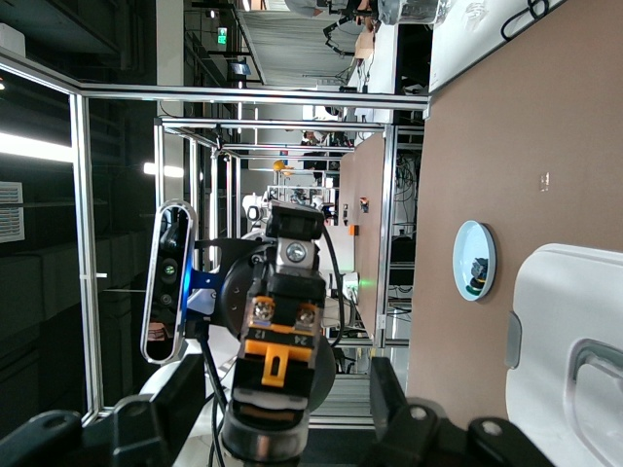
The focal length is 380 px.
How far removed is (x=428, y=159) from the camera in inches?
47.78

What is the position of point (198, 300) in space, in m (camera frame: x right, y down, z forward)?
(-0.069, 0.039, 0.224)

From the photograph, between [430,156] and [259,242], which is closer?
[259,242]

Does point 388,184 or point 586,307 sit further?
point 388,184

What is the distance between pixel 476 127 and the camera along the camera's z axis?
2.880ft

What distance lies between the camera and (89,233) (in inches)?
50.31

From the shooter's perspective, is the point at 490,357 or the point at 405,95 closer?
the point at 490,357

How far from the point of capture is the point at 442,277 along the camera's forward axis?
107.4 cm

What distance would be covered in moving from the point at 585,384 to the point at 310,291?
318mm

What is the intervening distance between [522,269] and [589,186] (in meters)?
0.22

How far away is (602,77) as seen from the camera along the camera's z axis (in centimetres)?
50.7

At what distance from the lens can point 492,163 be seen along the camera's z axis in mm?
800

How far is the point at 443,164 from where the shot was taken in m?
1.08

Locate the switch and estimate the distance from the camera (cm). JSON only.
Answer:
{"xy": [277, 374], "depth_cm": 12.4}

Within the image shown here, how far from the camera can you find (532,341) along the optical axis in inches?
15.42

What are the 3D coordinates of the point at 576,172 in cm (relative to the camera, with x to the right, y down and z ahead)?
(38.8, -9.2, 55.0)

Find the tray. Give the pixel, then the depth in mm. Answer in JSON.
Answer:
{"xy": [565, 322], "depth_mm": 345}

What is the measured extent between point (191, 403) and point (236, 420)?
0.03m

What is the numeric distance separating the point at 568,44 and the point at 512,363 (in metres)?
0.49
